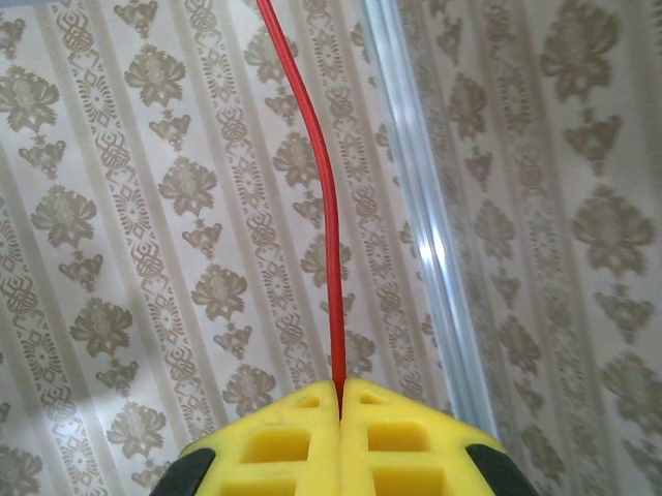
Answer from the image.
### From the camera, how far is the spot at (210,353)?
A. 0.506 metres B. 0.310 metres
A

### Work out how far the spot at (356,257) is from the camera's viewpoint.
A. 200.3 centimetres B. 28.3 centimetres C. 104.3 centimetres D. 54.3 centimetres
D

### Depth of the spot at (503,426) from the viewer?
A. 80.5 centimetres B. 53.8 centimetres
B

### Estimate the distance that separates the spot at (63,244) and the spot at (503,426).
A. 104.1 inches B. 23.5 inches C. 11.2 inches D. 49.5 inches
B

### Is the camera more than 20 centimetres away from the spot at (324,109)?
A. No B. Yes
B

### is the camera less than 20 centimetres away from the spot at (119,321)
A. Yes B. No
B

